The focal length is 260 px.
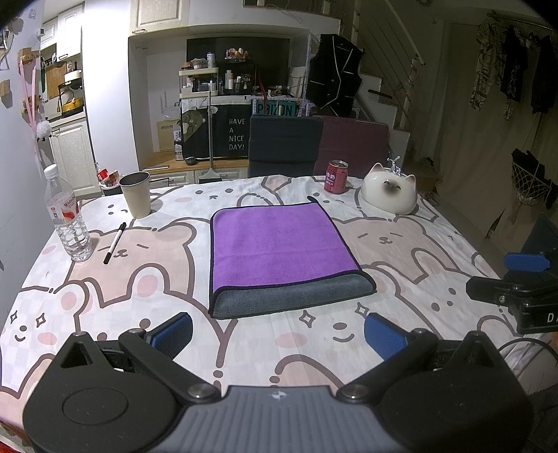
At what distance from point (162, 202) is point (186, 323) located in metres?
0.618

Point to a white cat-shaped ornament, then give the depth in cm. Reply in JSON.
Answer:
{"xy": [390, 193], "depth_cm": 67.1}

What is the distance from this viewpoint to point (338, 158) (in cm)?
202.7

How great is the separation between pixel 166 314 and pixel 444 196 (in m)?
3.224

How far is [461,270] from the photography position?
1.732 feet

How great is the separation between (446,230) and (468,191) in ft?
7.610

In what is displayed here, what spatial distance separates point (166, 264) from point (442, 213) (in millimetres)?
2782

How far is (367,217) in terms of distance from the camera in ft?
2.186

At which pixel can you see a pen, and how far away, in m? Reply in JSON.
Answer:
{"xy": [115, 242], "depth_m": 0.515}

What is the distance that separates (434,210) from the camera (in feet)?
2.448

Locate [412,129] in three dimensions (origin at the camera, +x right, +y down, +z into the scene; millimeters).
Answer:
(1532, -1437, 2458)

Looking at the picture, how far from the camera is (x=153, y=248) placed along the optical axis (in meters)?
0.517

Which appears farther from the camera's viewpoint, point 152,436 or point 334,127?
point 334,127

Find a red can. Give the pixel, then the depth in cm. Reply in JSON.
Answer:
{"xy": [336, 176], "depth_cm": 72.0}

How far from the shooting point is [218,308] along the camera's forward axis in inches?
15.74

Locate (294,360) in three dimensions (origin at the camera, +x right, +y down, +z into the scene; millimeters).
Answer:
(23, 153, 354)

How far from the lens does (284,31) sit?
1.574m

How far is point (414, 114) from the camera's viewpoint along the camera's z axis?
235.1cm

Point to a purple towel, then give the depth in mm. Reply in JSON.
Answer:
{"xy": [279, 244], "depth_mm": 550}

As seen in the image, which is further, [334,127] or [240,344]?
[334,127]

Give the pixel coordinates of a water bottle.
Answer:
[68,216]

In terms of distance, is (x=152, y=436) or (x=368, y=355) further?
(x=368, y=355)

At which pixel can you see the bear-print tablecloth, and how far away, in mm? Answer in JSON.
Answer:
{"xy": [140, 279], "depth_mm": 447}
